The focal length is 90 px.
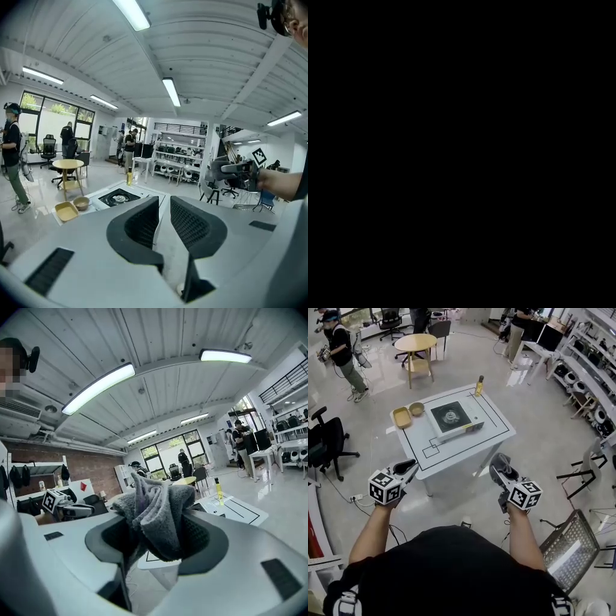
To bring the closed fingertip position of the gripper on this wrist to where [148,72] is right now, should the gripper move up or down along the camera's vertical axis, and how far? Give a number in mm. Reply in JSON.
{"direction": "up", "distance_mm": 2042}

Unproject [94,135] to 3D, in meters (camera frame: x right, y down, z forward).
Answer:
(-3.186, -0.963, 4.451)

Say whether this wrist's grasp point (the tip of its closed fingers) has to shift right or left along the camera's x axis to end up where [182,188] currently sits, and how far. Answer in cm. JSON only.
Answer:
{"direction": "right", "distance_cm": 96.3}

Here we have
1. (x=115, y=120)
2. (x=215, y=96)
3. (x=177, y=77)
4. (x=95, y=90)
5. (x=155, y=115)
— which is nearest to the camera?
(x=177, y=77)

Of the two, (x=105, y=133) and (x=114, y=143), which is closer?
(x=105, y=133)

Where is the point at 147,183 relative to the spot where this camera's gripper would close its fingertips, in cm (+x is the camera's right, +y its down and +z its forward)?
(-25.6, 99.0, 306.3)

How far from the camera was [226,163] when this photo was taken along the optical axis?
0.258 meters

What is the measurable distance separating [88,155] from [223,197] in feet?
14.856

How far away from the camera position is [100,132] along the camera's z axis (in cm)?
447.6

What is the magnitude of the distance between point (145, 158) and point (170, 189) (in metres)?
1.428

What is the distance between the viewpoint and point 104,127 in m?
4.599

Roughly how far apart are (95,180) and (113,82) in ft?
10.073

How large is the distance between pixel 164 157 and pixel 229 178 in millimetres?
4290

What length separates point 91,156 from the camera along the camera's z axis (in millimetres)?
4363

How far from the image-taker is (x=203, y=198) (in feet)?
7.241

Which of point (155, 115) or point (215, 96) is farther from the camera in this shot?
point (155, 115)

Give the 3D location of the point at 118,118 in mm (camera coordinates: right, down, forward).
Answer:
(-2351, -2302, 5551)

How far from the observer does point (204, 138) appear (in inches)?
147.13

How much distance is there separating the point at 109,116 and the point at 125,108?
4.191 ft

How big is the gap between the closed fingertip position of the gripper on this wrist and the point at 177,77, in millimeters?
2639

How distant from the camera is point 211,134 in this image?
3.517 metres

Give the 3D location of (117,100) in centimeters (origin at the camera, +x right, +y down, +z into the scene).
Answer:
(-147.7, -211.1, 320.7)

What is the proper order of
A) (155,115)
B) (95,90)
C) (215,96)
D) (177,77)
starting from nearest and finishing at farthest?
1. (177,77)
2. (215,96)
3. (95,90)
4. (155,115)

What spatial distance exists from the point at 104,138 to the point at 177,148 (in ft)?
13.091

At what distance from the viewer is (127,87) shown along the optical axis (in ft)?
8.520

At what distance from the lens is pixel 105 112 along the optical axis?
4.718 metres

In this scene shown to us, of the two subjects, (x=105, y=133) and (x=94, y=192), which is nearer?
(x=94, y=192)
